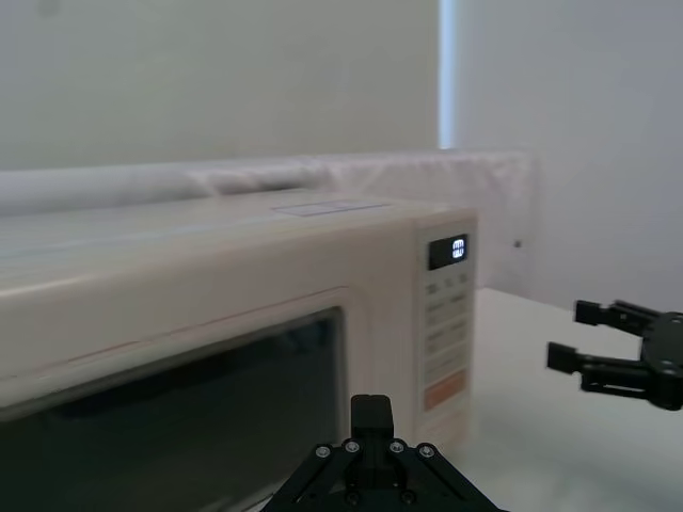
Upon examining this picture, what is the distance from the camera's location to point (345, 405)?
0.311 metres

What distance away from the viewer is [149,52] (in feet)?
1.838

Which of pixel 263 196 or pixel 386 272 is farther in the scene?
pixel 263 196

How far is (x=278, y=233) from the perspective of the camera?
0.270m

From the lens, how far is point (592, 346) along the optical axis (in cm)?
62.4

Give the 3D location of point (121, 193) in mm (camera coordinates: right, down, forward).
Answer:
(-248, -69, 464)

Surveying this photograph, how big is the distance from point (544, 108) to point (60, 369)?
0.915 metres

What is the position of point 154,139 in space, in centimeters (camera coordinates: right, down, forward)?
(-26.3, -16.1, 58.0)

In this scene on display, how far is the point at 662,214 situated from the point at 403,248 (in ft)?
2.208

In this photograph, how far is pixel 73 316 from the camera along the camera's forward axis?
0.621ft

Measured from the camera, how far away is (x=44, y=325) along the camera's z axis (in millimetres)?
183

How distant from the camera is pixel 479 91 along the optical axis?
933 millimetres

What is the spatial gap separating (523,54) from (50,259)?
919mm

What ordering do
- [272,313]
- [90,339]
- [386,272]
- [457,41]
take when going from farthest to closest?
[457,41] > [386,272] > [272,313] > [90,339]

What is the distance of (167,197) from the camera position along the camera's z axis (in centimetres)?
49.2

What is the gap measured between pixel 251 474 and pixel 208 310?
0.126m

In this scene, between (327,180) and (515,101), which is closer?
(327,180)

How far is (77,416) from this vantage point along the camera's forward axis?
0.206 meters

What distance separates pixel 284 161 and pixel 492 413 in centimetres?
41.3

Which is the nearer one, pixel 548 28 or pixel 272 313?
pixel 272 313

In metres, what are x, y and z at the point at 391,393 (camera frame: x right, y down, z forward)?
(0.036, 0.108, 0.333)

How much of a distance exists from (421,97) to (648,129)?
1.388ft

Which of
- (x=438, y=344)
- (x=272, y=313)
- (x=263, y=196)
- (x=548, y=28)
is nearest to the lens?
(x=272, y=313)
